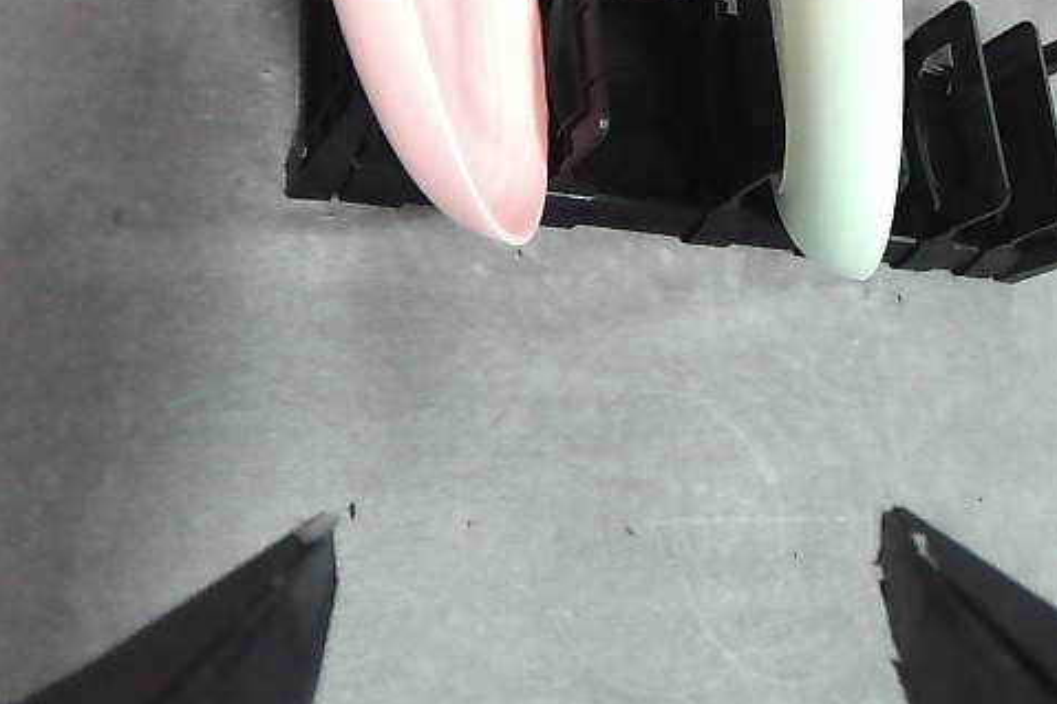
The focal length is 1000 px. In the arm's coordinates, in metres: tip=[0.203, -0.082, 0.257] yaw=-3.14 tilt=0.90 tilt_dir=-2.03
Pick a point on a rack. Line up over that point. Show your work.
Rack: pixel (660, 104)
Where the gripper would land: (239, 669)
Error right in the picture ≈ 0.140 m
Error up in the picture ≈ 0.240 m
Picture right, in the arm's axes = (cos(yaw), sin(yaw)) = (cos(-3.14), sin(-3.14)) = (-1.000, -0.002)
Picture up, in the arm's axes = (-sin(yaw), cos(yaw)) = (0.002, -1.000)
Move = error right × picture right + error up × picture up = 0.140 × (-1.000, -0.002) + 0.240 × (0.002, -1.000) = (-0.140, -0.240) m
Target = tip + move = (0.203, -0.082) + (-0.140, -0.240) = (0.063, -0.322) m
Distance to move = √((-0.140)² + (-0.240)²) = 0.278 m
Lined up before the move (within 0.02 m)? 0.278 ≥ 0.02, so no
